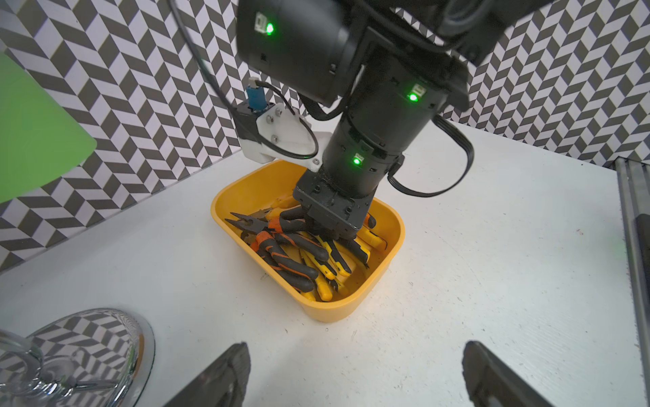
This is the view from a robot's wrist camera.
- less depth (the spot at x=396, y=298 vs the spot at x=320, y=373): The spot at x=320, y=373
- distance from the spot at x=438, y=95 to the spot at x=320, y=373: 10.1 inches
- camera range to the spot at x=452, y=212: 15.7 inches
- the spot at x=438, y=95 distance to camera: 5.4 inches
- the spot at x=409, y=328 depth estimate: 10.6 inches
